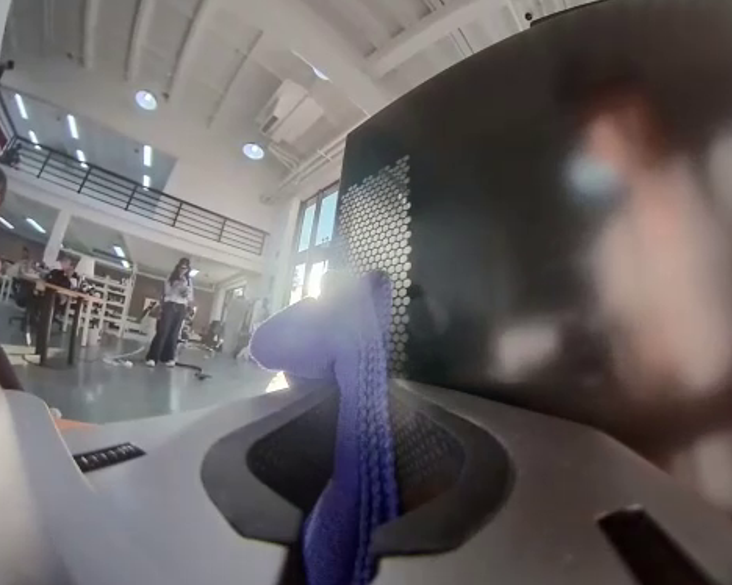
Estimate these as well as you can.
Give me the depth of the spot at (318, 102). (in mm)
About 4005 millimetres.
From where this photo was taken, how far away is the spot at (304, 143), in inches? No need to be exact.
Estimated at 206 inches.
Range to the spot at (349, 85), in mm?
Maybe 1255 millimetres.
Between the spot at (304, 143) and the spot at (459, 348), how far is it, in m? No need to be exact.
About 6.61 metres, straight-line.
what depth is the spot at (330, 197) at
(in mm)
5747 millimetres.
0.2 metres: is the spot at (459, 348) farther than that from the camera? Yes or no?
No.
